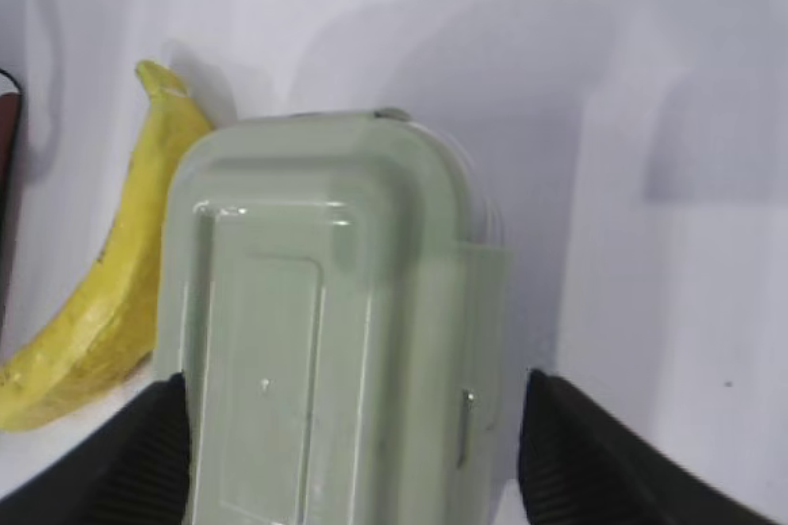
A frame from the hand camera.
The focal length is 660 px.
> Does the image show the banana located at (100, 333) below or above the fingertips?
above
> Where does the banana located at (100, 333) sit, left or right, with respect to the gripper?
left
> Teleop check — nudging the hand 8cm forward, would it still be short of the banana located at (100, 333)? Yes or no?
yes
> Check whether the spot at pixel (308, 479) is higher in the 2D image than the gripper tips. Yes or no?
no
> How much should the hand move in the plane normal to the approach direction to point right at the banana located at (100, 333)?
left 0.094m; down 0.052m
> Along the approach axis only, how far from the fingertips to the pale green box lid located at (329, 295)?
0.047m
